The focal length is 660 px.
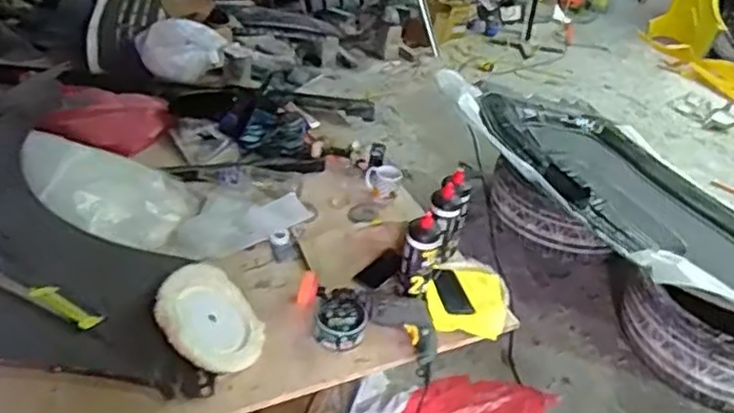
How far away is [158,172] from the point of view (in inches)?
76.30

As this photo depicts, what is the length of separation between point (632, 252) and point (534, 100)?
3.957ft

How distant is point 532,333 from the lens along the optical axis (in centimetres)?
220.3

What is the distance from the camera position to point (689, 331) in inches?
75.33

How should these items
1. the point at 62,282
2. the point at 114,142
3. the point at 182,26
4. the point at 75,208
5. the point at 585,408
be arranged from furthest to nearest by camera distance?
the point at 182,26, the point at 114,142, the point at 585,408, the point at 75,208, the point at 62,282

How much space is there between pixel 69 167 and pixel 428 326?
978 millimetres

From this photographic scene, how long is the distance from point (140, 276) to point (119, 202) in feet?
1.10

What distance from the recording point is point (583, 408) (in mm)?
1949

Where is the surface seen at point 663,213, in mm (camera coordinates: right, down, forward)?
(1031, 26, 2234)

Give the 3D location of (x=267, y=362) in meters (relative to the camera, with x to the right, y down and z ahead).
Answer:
(-0.210, 0.333, 1.515)

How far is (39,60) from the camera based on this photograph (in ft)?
8.24

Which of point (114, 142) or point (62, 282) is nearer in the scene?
point (62, 282)

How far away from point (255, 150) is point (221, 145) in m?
0.11

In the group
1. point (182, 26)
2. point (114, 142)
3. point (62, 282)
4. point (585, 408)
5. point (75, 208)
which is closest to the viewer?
point (62, 282)

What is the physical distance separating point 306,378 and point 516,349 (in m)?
0.87

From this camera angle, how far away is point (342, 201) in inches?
81.07

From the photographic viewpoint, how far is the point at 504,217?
8.502 feet

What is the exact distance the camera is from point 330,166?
7.074 feet

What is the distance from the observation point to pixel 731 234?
7.190 feet

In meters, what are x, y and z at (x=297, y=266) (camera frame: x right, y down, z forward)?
(-0.175, 0.150, 1.767)

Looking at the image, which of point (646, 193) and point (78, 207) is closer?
point (78, 207)

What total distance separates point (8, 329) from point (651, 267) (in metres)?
1.43

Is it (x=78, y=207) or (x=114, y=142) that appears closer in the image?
(x=78, y=207)
